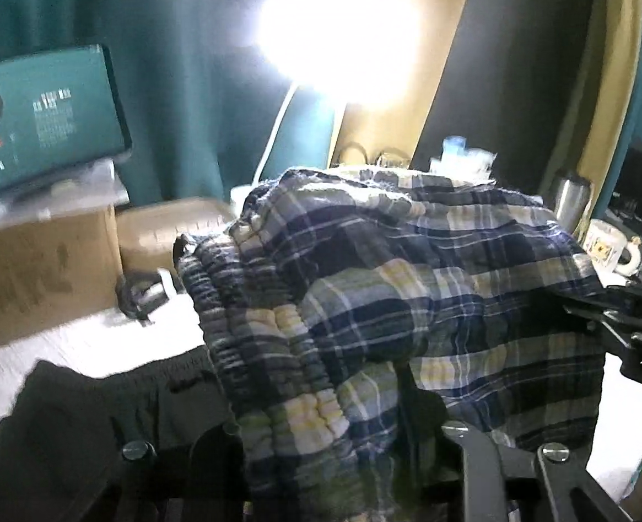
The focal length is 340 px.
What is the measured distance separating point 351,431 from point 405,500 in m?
0.025

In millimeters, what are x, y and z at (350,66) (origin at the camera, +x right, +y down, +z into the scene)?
(33, -251, 386)

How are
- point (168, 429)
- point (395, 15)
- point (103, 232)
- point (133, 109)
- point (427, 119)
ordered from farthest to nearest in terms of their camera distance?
point (427, 119) > point (395, 15) > point (133, 109) > point (103, 232) > point (168, 429)

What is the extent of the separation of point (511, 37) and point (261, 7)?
0.674m

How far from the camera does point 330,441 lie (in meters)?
0.070

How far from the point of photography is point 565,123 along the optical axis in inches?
30.64

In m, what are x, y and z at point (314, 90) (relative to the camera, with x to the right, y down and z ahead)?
(-0.011, -0.217, 0.393)

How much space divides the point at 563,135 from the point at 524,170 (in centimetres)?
19.1

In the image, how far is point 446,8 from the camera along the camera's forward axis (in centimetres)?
42.4

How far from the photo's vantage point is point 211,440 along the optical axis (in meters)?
0.074

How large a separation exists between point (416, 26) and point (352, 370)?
563 mm

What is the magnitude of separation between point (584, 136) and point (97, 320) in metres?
1.192

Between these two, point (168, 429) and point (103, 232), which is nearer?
point (168, 429)

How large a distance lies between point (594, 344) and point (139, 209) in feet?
1.648

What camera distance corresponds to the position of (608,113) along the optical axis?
2.112 feet

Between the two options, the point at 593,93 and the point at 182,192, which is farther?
the point at 593,93

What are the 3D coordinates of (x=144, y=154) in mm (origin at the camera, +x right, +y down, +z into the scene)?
(-239, -146, 398)

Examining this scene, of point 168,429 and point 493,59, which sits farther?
point 493,59

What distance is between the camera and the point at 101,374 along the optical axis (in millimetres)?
245

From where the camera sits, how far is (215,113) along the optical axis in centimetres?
40.4

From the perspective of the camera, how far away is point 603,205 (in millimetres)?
844

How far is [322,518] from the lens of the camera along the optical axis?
6.2 centimetres

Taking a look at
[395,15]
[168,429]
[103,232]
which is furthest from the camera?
[395,15]
